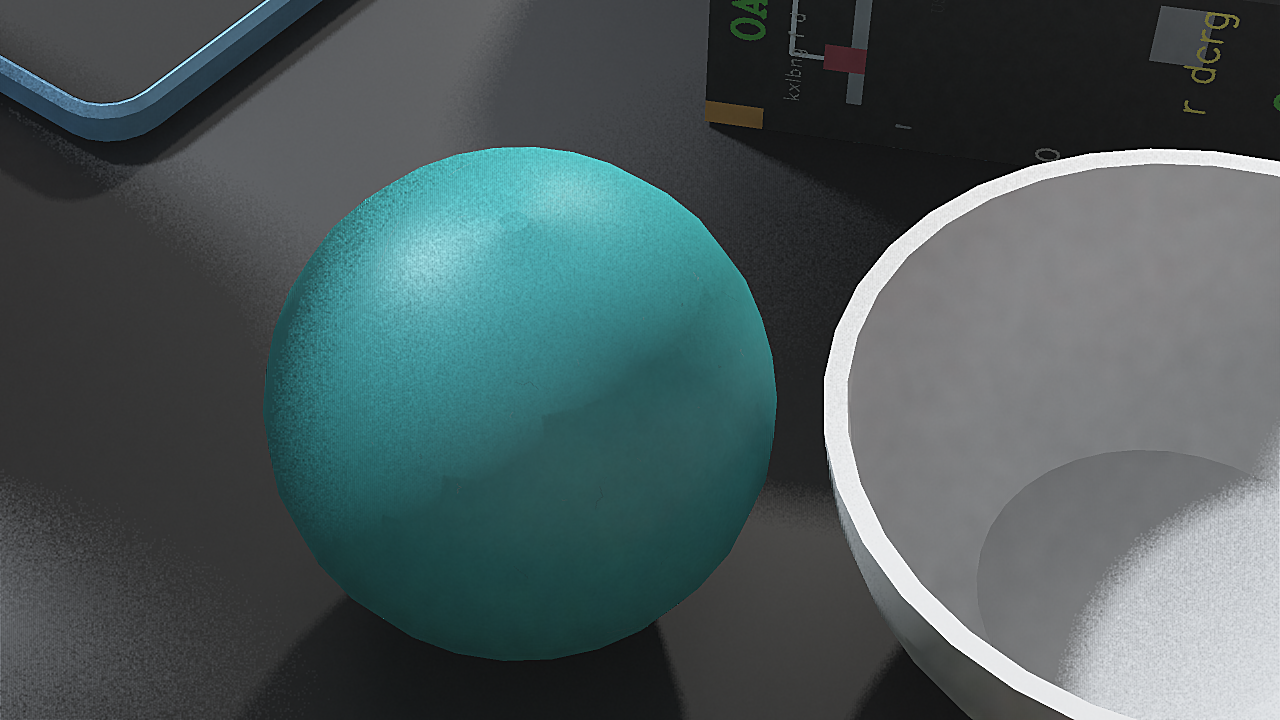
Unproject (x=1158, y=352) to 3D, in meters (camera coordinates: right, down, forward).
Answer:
(0.075, -0.001, 0.340)

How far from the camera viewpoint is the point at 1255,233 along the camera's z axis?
1.087 ft

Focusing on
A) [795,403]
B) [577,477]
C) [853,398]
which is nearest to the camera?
[577,477]

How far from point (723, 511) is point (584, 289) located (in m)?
0.034

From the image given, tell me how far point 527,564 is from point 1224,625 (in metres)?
0.103

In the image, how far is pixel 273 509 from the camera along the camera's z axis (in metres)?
0.337

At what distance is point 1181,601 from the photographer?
1.058ft

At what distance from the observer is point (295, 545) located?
33.2cm

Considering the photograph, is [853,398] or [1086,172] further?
[1086,172]

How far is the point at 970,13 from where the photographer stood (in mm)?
365

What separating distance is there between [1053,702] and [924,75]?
0.138m

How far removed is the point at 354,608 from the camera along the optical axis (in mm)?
325

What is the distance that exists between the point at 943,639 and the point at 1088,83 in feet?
0.423

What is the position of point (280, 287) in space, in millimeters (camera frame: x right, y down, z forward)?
(-56, -11, 366)

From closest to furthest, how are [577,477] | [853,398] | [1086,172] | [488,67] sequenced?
1. [577,477]
2. [853,398]
3. [1086,172]
4. [488,67]

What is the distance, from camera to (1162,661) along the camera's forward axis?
316mm

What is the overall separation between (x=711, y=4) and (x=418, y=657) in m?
0.119

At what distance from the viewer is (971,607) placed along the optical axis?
12.58 inches

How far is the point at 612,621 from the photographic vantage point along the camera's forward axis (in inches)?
11.45

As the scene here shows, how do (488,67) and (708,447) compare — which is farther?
(488,67)

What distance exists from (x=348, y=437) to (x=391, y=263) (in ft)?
0.071

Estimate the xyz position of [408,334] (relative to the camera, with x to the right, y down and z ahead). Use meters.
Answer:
(-0.027, -0.003, 0.277)

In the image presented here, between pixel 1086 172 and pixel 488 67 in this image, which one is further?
pixel 488 67
